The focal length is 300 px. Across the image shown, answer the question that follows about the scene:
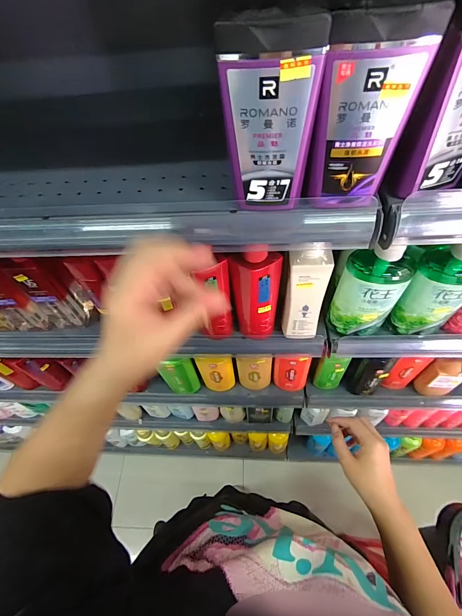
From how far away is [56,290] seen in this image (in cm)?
51.7

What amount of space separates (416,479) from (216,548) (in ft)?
5.435

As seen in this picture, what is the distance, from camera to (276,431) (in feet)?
3.901

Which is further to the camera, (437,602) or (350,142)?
(437,602)

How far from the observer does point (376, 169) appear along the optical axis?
27.5cm

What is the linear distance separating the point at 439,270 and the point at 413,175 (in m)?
0.204

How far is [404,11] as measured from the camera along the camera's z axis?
0.624 ft

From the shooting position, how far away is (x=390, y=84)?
0.222 metres

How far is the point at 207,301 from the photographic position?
10.89 inches

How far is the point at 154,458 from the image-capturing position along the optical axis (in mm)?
1425

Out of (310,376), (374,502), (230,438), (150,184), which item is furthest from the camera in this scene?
(230,438)

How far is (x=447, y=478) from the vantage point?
4.709 feet

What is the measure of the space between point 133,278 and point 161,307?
0.035m

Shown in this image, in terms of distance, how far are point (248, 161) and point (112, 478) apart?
1.559 meters

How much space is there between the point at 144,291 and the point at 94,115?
0.997 feet

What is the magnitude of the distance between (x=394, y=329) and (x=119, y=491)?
1.430m

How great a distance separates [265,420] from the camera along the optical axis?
103.2 cm

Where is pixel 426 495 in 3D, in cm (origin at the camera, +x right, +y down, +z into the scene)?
(96.1, 92.1, 147.6)

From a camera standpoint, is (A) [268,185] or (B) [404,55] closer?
(B) [404,55]

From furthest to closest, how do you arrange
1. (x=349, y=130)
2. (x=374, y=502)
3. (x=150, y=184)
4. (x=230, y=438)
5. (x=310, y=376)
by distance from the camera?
(x=230, y=438)
(x=310, y=376)
(x=374, y=502)
(x=150, y=184)
(x=349, y=130)

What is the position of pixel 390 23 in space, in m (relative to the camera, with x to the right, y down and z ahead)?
(0.104, -0.185, 0.195)

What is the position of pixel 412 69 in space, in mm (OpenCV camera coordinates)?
(130, -171, 215)

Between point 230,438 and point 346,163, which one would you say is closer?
point 346,163
